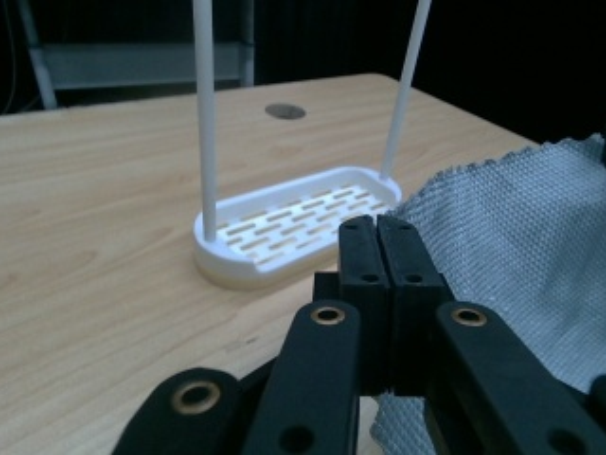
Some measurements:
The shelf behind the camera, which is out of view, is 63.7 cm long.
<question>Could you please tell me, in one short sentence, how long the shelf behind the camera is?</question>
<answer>The shelf behind the camera is 63.7 cm long.</answer>
<question>Give the depth of the cloth near (538, 228) relative to the camera. Give it in centimetres. Leave out the unit.</question>
<answer>19.8</answer>
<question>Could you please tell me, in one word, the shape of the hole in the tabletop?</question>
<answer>Round.</answer>
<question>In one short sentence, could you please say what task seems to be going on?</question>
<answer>The robot seems to be handling a grey-blue cloth near a white rack, perhaps to hang it up.</answer>
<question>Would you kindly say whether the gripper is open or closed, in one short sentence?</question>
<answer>The gripper is closed.</answer>
